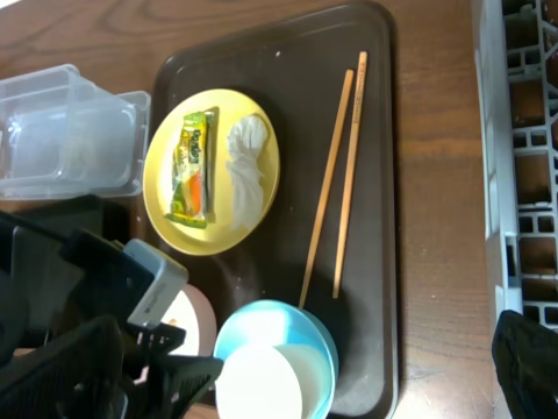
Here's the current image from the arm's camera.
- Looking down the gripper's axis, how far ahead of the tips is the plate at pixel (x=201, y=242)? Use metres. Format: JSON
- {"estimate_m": 0.294}
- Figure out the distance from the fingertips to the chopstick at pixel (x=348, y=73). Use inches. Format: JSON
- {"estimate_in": 12.7}
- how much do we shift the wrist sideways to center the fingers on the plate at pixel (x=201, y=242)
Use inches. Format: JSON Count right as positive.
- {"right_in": -4.4}
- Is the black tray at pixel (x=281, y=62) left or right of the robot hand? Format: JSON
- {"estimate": "left"}
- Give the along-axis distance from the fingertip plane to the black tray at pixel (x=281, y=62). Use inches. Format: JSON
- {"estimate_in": 14.4}
